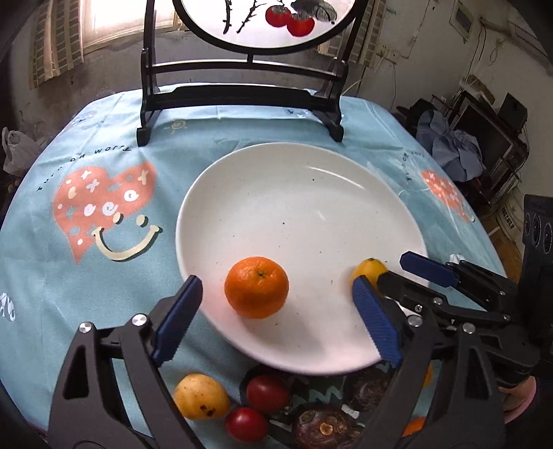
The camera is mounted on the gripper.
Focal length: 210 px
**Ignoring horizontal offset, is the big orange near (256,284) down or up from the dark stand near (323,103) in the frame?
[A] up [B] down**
[B]

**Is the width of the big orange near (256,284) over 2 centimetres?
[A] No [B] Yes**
[B]

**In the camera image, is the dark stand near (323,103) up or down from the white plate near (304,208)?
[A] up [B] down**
[A]

